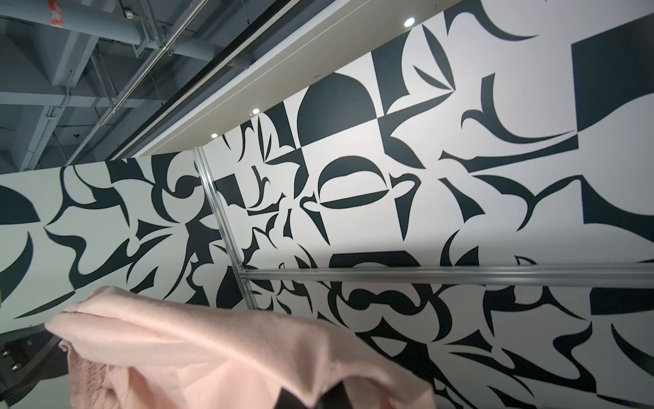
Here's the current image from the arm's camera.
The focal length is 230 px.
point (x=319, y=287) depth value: 84.8 centimeters
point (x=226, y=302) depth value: 94.8 centimeters
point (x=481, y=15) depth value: 39.9 centimeters
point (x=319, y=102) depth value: 61.1 centimeters
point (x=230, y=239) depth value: 98.6 centimeters
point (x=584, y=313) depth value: 46.4 centimeters
